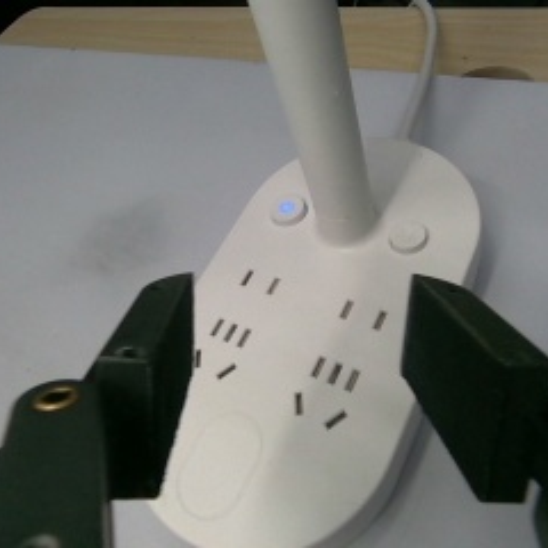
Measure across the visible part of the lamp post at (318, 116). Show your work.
Real span ≈ 2.0 cm
Edge pixels: (292, 124), (355, 105)
Apparent span = √((355 − 292)² + (124 − 105)²) = 66 px
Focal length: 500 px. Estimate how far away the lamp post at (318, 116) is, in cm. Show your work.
Distance from the camera = focal length × real span ÷ apparent span = 500 × 2.0 ÷ 66 = 15.2 cm
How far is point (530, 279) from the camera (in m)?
0.20
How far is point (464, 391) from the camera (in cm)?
8.1
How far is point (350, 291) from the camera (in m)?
0.18
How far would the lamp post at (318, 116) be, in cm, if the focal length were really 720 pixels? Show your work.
Distance from the camera = focal length × real span ÷ apparent span = 720 × 2.0 ÷ 66 = 21.8 cm
